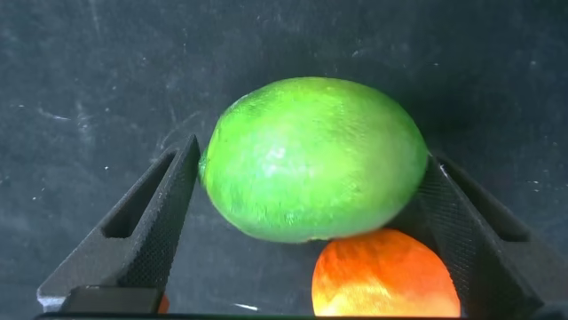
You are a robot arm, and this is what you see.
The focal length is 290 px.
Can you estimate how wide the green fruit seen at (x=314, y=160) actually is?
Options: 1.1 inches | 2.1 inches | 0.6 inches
2.1 inches
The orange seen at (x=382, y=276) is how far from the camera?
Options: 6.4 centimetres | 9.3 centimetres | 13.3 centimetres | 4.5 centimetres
13.3 centimetres
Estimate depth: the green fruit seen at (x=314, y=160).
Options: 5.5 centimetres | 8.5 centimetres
8.5 centimetres
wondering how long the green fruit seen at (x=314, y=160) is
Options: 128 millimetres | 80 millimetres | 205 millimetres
80 millimetres
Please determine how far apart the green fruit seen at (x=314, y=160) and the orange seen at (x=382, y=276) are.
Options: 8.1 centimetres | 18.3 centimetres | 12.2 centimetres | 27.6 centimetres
8.1 centimetres
